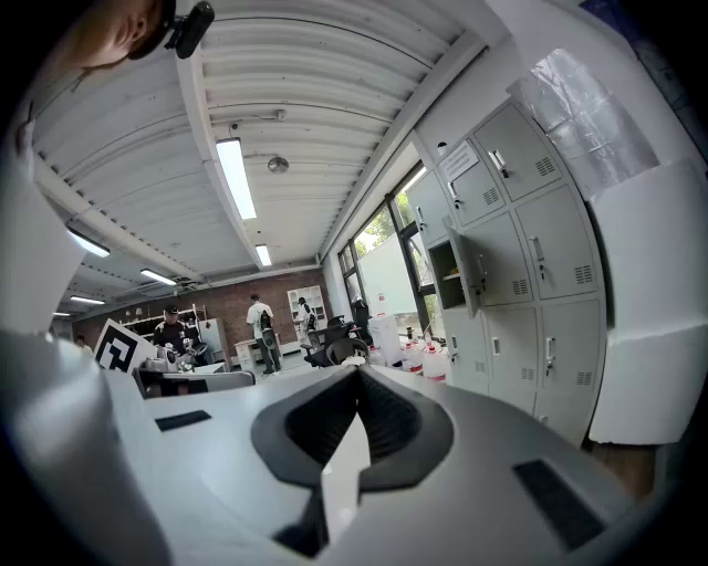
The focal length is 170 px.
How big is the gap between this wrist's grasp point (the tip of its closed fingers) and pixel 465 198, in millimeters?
996

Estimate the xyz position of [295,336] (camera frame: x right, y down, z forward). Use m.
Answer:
(-1.797, 1.499, 4.523)

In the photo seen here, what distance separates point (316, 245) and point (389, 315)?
9.777ft

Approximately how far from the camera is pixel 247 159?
1.343 metres

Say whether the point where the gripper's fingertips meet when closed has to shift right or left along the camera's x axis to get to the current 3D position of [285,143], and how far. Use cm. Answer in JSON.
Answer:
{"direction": "left", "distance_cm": 73.9}

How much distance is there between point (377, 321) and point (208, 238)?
3256mm

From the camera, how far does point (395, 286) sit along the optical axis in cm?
270.0

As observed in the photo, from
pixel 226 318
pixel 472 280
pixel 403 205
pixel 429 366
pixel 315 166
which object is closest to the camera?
pixel 472 280

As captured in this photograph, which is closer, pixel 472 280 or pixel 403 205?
pixel 472 280

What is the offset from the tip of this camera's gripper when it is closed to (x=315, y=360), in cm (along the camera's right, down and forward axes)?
(-58.9, 101.7, 207.5)

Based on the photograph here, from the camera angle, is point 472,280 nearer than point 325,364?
Yes

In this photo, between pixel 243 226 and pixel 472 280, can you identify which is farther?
pixel 243 226

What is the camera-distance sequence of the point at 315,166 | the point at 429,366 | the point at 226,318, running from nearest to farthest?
the point at 429,366 < the point at 315,166 < the point at 226,318

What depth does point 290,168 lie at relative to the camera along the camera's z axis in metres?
1.703

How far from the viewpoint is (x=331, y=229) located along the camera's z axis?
362.2 cm

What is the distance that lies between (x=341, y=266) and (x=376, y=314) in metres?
2.590

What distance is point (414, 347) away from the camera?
1829mm

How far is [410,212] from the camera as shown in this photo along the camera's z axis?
2068mm

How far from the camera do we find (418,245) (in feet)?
6.831

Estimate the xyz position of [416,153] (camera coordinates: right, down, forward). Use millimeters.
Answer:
(657, -1493, 1553)

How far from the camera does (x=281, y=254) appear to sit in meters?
4.184

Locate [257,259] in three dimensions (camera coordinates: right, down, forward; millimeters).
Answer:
(-2324, -582, 3475)

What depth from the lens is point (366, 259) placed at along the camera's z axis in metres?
3.393

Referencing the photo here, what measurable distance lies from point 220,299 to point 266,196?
3.707 m

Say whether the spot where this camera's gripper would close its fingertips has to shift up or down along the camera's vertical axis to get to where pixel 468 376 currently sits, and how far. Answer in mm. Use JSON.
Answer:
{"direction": "down", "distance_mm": 540}

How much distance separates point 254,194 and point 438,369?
301.2 centimetres

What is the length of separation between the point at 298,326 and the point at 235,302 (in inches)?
77.62
